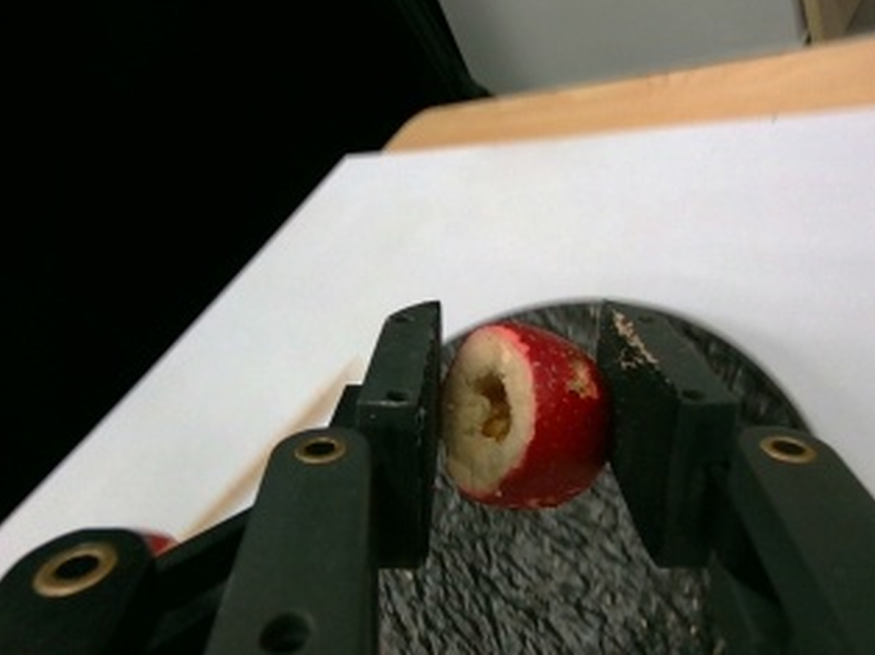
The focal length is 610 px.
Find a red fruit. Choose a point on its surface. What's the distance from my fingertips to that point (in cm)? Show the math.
Where the fingertips would meet: pixel (525, 355), depth ≈ 11.2 cm
Red fruit: pixel (525, 397), depth ≈ 8.9 cm
Ahead = object depth - fingertip depth = 8.9 - 11.2 = -2.3 cm
Right of the fingertips ≈ -0.2 cm
Down from the fingertips ≈ 0.5 cm
Total distance = sqrt(ahead^2 + right^2 + down^2) = sqrt((-2.3)^2 + (-0.2)^2 + 0.5^2) = 2.4 cm
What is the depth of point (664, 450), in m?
0.077
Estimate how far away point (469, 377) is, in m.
0.097
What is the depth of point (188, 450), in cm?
39.7
